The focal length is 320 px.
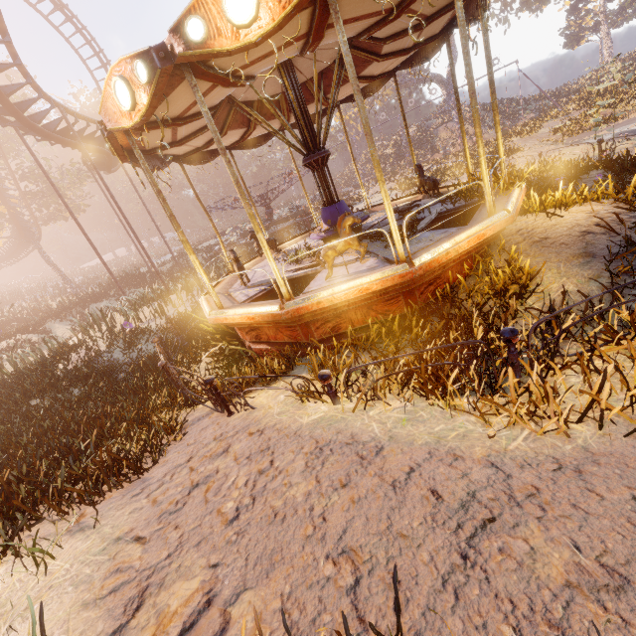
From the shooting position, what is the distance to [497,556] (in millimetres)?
1683

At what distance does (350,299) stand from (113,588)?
4.03 m

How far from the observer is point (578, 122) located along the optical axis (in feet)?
66.6

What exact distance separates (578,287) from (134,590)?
228 inches

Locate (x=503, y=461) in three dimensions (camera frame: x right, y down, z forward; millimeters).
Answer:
(1357, 1051, 2328)

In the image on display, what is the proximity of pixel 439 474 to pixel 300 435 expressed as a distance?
4.88 feet

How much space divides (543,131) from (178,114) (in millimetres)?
27466

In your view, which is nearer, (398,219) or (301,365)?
(301,365)

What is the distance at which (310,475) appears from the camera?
8.70 feet

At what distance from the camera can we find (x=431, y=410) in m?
3.32

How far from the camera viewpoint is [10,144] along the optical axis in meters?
28.5

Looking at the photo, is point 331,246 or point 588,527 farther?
point 331,246

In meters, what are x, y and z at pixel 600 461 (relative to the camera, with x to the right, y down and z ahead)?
(1.89, 0.96, 2.12)

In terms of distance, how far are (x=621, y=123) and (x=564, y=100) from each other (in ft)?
92.6

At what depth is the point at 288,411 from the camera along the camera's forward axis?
4.02 metres

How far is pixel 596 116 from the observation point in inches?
492

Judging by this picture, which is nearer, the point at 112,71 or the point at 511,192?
the point at 112,71

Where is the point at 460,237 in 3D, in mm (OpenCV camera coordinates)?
(2176, -1236, 4852)

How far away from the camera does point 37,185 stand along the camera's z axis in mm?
26391

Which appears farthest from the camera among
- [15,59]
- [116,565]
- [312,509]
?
[15,59]

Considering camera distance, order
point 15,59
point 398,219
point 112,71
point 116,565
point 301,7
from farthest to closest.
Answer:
1. point 15,59
2. point 398,219
3. point 112,71
4. point 301,7
5. point 116,565

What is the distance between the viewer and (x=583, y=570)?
153 centimetres

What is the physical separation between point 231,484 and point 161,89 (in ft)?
15.7
